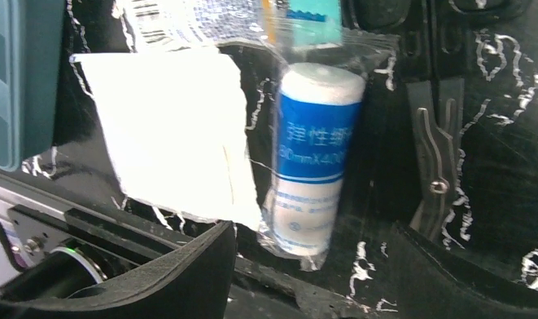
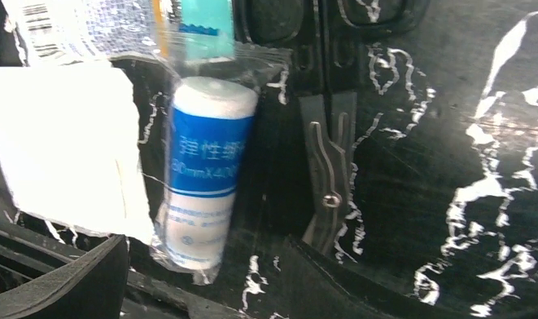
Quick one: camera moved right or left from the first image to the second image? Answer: Right.
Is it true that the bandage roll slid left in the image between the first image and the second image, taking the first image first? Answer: Yes.
